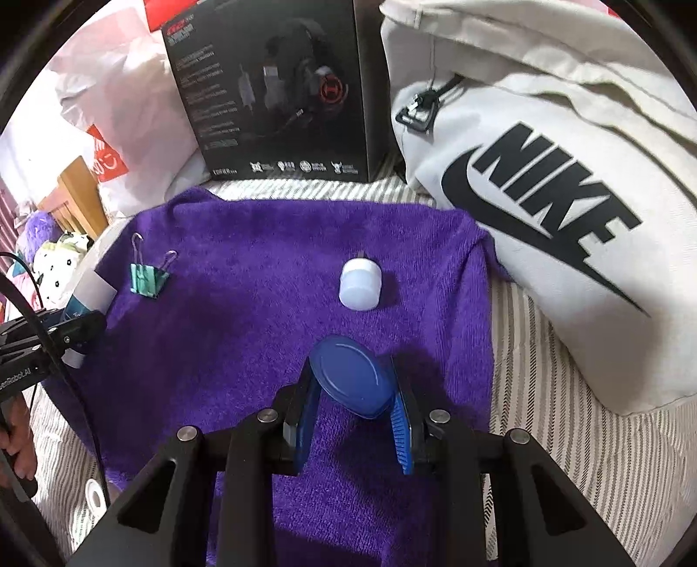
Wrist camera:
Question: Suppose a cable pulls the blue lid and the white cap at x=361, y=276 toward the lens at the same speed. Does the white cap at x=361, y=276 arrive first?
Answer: no

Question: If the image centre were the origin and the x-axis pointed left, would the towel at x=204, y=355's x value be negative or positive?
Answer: positive

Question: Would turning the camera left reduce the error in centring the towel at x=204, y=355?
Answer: yes

